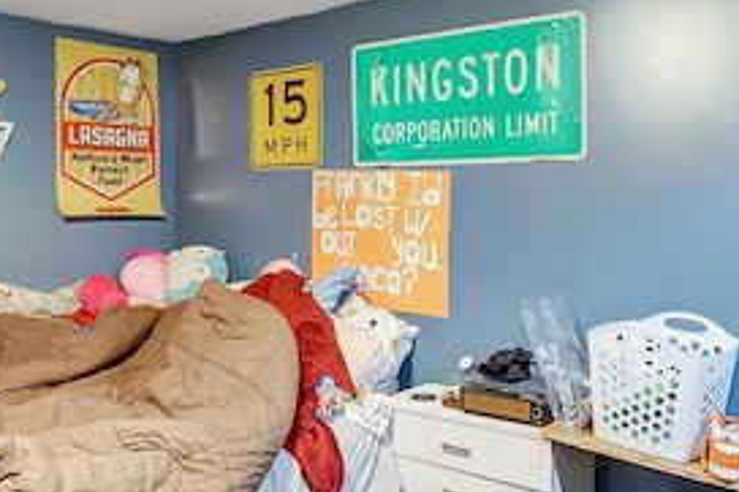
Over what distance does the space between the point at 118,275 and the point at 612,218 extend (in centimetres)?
249

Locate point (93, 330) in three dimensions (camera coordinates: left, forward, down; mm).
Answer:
(1058, 2866, 315)

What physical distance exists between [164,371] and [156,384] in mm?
66

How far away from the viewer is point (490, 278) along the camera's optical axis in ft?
9.48

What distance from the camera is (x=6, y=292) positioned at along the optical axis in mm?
3084

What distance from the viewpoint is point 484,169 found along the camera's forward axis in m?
2.87

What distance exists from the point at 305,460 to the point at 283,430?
0.20 meters

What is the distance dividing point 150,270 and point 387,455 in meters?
1.64

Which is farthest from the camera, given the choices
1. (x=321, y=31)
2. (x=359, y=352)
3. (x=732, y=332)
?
(x=321, y=31)

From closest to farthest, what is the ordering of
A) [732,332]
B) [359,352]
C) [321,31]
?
[732,332] < [359,352] < [321,31]

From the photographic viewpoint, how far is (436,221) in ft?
9.87

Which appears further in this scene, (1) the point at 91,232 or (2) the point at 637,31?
(1) the point at 91,232

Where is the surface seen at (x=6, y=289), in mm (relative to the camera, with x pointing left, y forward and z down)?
(1512, 3099, 173)

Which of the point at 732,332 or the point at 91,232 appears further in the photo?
the point at 91,232

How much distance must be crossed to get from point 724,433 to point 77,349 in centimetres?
214

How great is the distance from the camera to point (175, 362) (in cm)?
250

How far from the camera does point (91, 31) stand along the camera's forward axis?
12.0ft

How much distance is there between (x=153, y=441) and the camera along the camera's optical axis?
2.02 metres

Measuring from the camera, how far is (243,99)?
12.1 ft

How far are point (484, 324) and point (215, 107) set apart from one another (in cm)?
185

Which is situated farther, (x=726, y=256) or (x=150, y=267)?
(x=150, y=267)

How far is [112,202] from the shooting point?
149 inches

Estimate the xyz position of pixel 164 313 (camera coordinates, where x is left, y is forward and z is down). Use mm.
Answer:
(794, 2889, 254)
